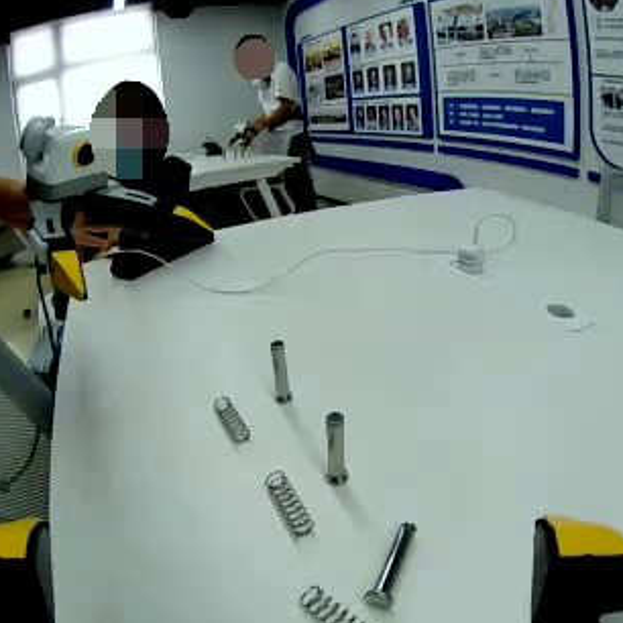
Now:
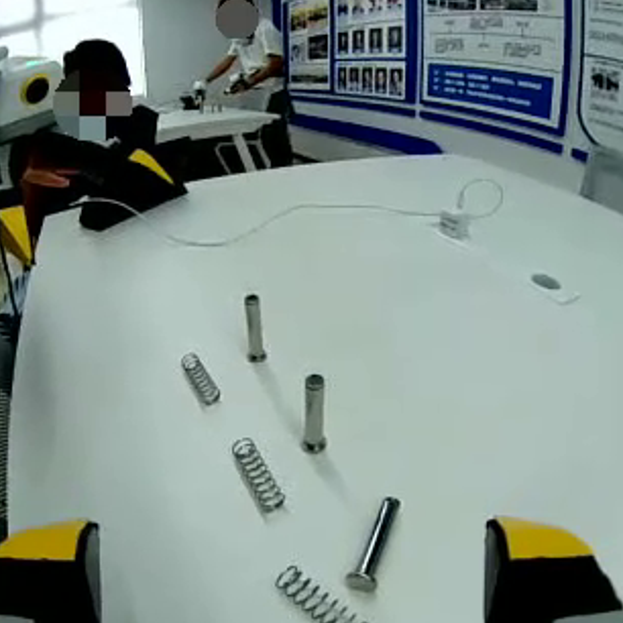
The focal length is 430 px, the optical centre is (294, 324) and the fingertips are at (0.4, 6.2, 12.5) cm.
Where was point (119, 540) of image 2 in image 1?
[150, 568]
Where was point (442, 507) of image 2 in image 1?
[458, 530]
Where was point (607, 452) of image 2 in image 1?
out of view
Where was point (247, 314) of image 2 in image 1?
[273, 358]
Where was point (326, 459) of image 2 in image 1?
[348, 489]
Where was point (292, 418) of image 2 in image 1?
[316, 453]
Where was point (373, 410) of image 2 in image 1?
[392, 443]
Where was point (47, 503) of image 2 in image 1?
[88, 533]
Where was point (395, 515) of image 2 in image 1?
[411, 539]
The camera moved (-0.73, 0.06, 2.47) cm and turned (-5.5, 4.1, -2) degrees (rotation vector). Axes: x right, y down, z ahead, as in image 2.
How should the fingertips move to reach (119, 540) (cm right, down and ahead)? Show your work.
Same point in image 1: (150, 568)
Lens distortion: too large to triangulate
Estimated depth ≈ 21.5 cm
Right of the camera ≈ -10.3 cm
Down from the camera ≈ 12.7 cm
From the fingertips = (right, down, depth) − fingertips = (-10.3, 12.7, 21.5) − (0.4, 6.2, 12.5) = (-10.7, 6.5, 9.0) cm
Between the fingers? no
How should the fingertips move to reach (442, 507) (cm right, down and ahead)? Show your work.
Same point in image 1: (458, 530)
Lens distortion: too large to triangulate
Estimated depth ≈ 23.2 cm
Right of the camera ≈ 8.9 cm
Down from the camera ≈ 11.1 cm
From the fingertips = (right, down, depth) − fingertips = (8.9, 11.1, 23.2) − (0.4, 6.2, 12.5) = (8.5, 4.9, 10.7) cm
Between the fingers? no
